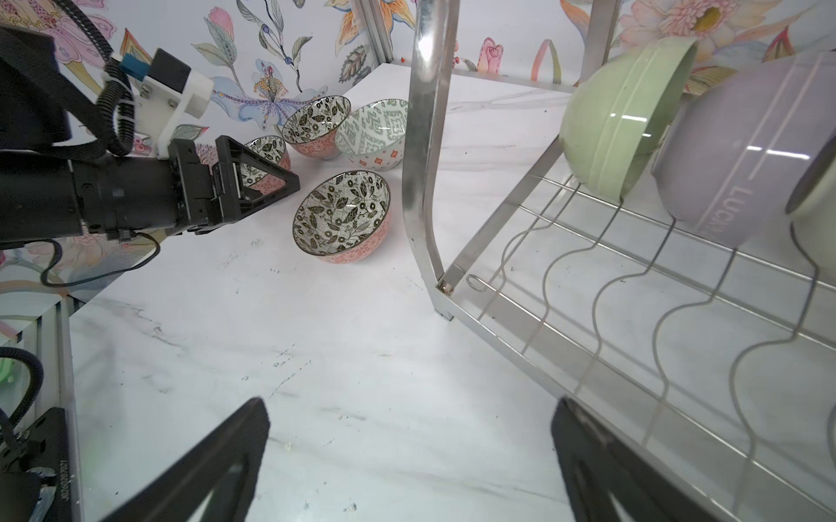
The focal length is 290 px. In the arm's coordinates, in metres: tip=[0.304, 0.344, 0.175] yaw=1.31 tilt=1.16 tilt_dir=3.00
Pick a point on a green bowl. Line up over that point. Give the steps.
Green bowl: pixel (619, 115)
Spot straight below the gripper: (461, 459)
Offset right in the picture: about 0.145 m
Offset up in the picture: about 0.171 m
Picture right, in the arm's axes = (cos(yaw), sin(yaw)) = (cos(1.31), sin(1.31)) = (0.258, 0.966)
Picture up, in the arm's axes = (-sin(yaw), cos(yaw)) = (-0.966, 0.258)
Move = offset right * picture right + offset up * picture up = 0.145 * (0.258, 0.966) + 0.171 * (-0.966, 0.258) = (-0.128, 0.184) m
New position = tip + move = (0.304, 0.344) + (-0.128, 0.184) = (0.176, 0.528) m
Distance to move = sqrt((-0.128)^2 + 0.184^2) = 0.224 m
Lined up already (within 0.02 m)? 0.224 >= 0.02, so no
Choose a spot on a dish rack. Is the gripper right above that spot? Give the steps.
Dish rack: pixel (692, 399)
Spot straight below the gripper: (461, 459)
Offset right in the picture: about 0.163 m
Offset up in the picture: about 0.027 m
Picture right, in the arm's axes = (cos(yaw), sin(yaw)) = (cos(1.31), sin(1.31)) = (0.258, 0.966)
Picture up, in the arm's axes = (-sin(yaw), cos(yaw)) = (-0.966, 0.258)
Move = offset right * picture right + offset up * picture up = 0.163 * (0.258, 0.966) + 0.027 * (-0.966, 0.258) = (0.016, 0.164) m
New position = tip + move = (0.304, 0.344) + (0.016, 0.164) = (0.320, 0.508) m
Distance to move = sqrt(0.016^2 + 0.164^2) = 0.165 m
Lined up (within 0.02 m)? 0.165 >= 0.02, so no
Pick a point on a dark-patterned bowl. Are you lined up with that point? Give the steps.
Dark-patterned bowl: pixel (341, 222)
Spot straight below the gripper: (461, 459)
Offset right in the picture: about -0.123 m
Offset up in the picture: about 0.240 m
Picture right, in the arm's axes = (cos(yaw), sin(yaw)) = (cos(1.31), sin(1.31)) = (0.258, 0.966)
Picture up, in the arm's axes = (-sin(yaw), cos(yaw)) = (-0.966, 0.258)
Move = offset right * picture right + offset up * picture up = -0.123 * (0.258, 0.966) + 0.240 * (-0.966, 0.258) = (-0.264, -0.057) m
New position = tip + move = (0.304, 0.344) + (-0.264, -0.057) = (0.040, 0.287) m
Distance to move = sqrt((-0.264)^2 + (-0.057)^2) = 0.270 m
Lined up (within 0.02 m)? 0.270 >= 0.02, so no
